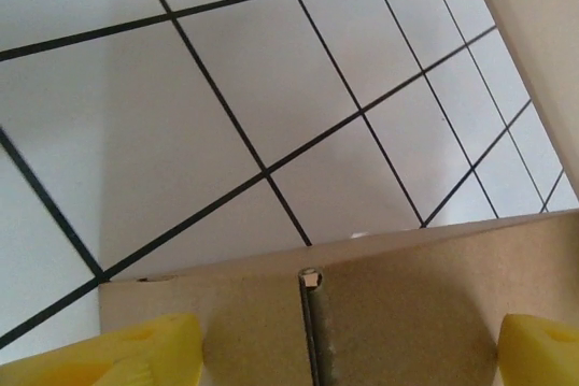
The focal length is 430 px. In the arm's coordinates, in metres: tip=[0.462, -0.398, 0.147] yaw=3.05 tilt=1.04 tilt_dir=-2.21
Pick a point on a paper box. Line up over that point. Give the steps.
Paper box: pixel (409, 318)
Going straight down, the gripper lands at: (348, 334)
Gap right in the picture ≈ -0.003 m
Gap up in the picture ≈ 0.003 m
Picture right, in the arm's axes = (cos(yaw), sin(yaw)) = (cos(3.05), sin(3.05)) = (-0.996, 0.091)
Picture up, in the arm's axes = (-sin(yaw), cos(yaw)) = (-0.091, -0.996)
Move = gap right × picture right + gap up × picture up = -0.003 × (-0.996, 0.091) + 0.003 × (-0.091, -0.996) = (0.003, -0.003) m
Target = tip + move = (0.462, -0.398) + (0.003, -0.003) = (0.465, -0.401) m
Distance to move = √(0.003² + (-0.003)²) = 0.004 m
Lined up before moving (within 0.02 m)? 0.004 < 0.02, so yes
